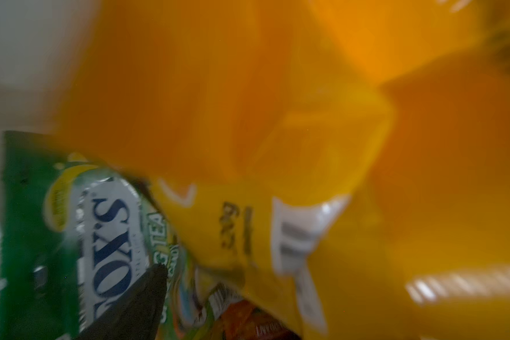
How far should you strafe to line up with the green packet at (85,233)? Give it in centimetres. 8 cm left.
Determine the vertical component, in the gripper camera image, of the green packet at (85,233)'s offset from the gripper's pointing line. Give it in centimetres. 1 cm up.
